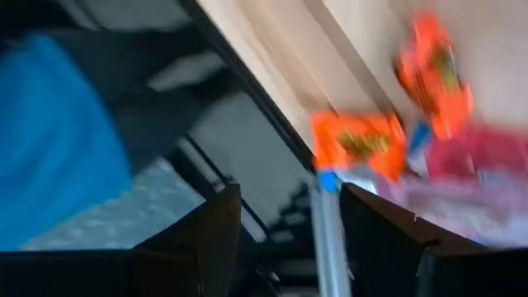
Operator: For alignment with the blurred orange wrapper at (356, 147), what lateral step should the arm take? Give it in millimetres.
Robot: 60mm right
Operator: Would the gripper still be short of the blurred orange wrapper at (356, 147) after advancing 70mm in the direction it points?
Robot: Yes
